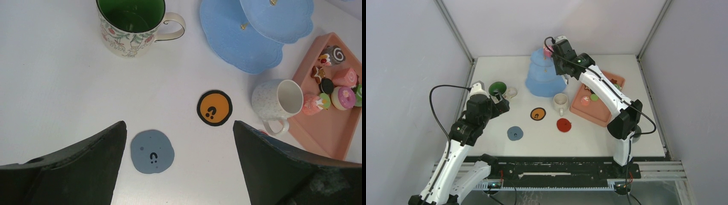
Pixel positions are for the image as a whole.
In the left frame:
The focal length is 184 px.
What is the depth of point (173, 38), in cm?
37.2
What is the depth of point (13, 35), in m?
0.312
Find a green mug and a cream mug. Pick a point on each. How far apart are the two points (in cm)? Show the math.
Green mug: pixel (130, 26), depth ≈ 37.4 cm
Cream mug: pixel (277, 100), depth ≈ 37.6 cm
Gap in the image plane ≈ 34.0 cm
Depth gap = 37.6 - 37.4 = 0.2 cm
Total distance = √(gap in the image plane² + depth gap²) = √(34.0² + 0.2²) = 34.0 cm
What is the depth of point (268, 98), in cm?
39.5
